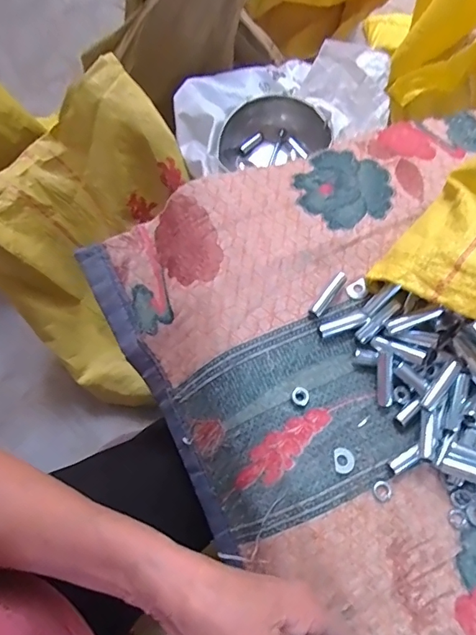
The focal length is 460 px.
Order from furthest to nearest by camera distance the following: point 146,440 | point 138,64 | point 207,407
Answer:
point 138,64 → point 146,440 → point 207,407

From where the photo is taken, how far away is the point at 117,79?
61.4 centimetres

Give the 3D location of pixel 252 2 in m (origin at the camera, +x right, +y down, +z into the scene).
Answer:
(0.027, -0.574, 0.865)

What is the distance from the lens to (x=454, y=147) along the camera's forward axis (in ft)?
1.458

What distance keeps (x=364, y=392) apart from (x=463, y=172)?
0.632 feet

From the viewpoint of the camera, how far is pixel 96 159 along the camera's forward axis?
25.42 inches

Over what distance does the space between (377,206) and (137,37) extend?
1.744ft

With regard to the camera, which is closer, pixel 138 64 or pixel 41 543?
pixel 41 543

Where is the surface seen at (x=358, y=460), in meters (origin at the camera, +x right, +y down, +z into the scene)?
(0.092, 0.109, 0.343)

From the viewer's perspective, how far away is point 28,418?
2.618ft

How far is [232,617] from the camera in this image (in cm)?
24.5

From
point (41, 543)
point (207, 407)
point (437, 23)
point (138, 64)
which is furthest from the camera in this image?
point (437, 23)

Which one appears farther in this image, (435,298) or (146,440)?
(146,440)

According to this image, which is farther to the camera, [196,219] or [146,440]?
[146,440]

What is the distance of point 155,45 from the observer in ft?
2.311

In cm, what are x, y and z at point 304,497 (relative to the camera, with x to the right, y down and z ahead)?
(4.9, 13.2, 33.0)

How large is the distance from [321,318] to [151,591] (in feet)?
0.749

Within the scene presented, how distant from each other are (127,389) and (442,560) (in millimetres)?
567

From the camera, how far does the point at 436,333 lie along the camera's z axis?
13.97 inches

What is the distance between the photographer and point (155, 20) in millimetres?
685

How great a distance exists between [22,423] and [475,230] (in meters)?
0.757

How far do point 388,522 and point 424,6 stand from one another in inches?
38.43

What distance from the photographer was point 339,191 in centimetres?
42.2
